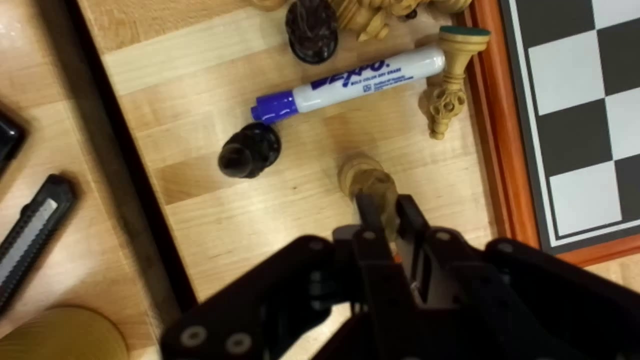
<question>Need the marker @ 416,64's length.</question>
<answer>close to 4.7 inches</answer>
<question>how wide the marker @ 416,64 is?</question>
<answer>About 0.6 inches, judging by the image.</answer>
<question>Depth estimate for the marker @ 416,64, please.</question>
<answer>The depth is 8.6 inches.</answer>
